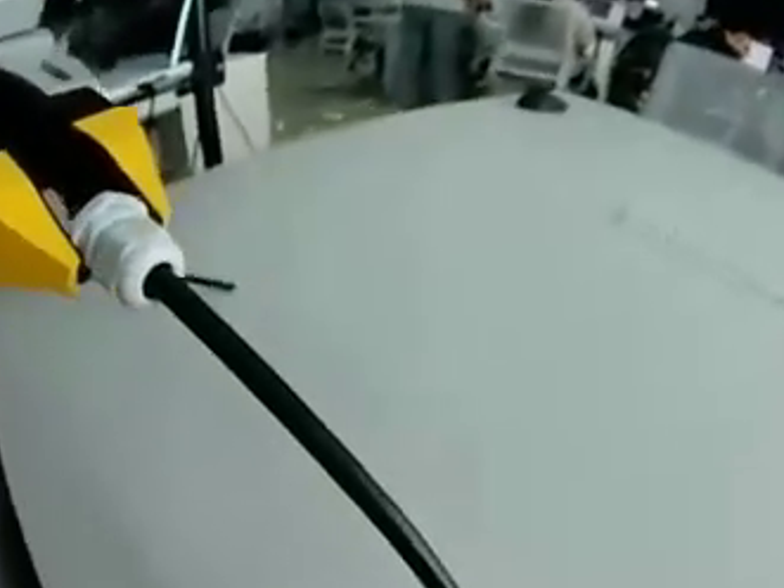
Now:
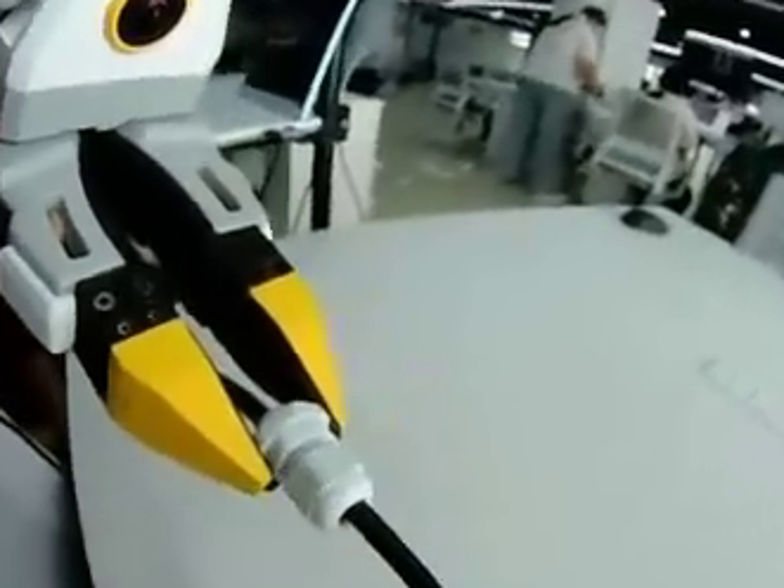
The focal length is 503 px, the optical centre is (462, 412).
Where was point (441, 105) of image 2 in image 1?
[330, 50]
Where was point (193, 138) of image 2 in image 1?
[33, 45]
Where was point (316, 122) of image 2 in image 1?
[187, 66]
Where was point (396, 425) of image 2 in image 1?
[300, 311]
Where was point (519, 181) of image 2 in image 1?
[422, 107]
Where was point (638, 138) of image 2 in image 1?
[533, 42]
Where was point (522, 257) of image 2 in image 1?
[417, 150]
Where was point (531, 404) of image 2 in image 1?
[438, 267]
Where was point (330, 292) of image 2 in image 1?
[221, 218]
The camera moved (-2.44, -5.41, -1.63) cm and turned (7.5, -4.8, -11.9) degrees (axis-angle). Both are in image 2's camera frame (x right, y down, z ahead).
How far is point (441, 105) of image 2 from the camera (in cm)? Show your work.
Match in image 1: (330, 50)
Lens distortion: too large to triangulate
Estimated depth ≈ 416.6 cm
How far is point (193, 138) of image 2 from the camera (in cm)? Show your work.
Match in image 1: (33, 45)
Lens distortion: too large to triangulate
Estimated depth ≈ 13.8 cm
